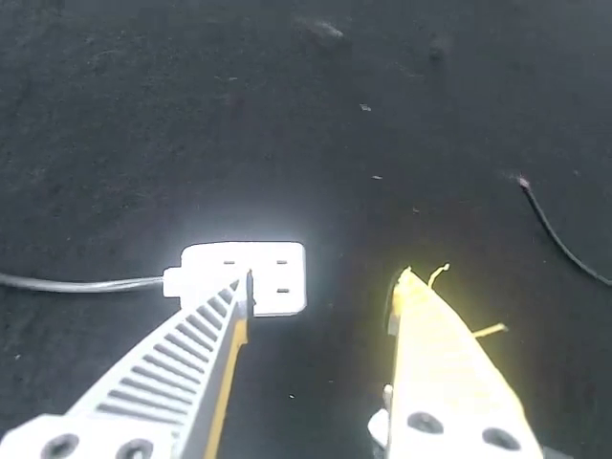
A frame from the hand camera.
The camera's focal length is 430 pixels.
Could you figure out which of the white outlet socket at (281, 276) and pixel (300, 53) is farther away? pixel (300, 53)
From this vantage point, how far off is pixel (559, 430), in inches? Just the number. 8.5
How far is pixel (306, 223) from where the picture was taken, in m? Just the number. 0.219
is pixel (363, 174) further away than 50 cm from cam no
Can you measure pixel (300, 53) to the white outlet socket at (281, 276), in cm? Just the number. 13.9
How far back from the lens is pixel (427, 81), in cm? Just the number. 26.9
